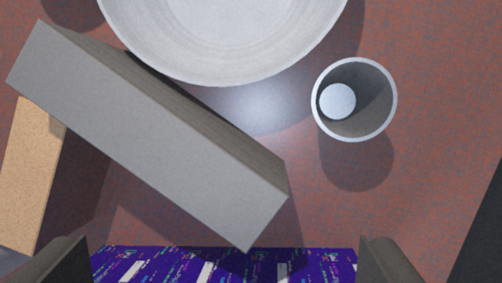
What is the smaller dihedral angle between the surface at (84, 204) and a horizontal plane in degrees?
90
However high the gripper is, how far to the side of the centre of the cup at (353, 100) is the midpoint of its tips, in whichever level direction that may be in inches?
3.2
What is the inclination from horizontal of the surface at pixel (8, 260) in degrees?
90
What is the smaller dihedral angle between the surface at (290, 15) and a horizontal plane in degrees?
46
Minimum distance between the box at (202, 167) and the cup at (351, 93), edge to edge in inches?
1.4
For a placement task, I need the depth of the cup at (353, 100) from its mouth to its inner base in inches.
1.9
